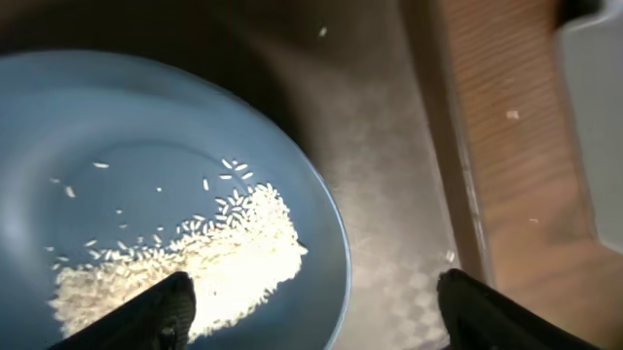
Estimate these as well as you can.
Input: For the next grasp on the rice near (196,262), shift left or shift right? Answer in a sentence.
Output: The rice near (196,262) is positioned to the gripper's left.
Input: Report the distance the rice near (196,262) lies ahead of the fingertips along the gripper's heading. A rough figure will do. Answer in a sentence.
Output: In the gripper's forward direction, the gap from the tips to the rice near (196,262) measures 3 inches.
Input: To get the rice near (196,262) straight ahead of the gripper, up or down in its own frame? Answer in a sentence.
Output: In the gripper's own frame, the vertical direction toward the rice near (196,262) is down.
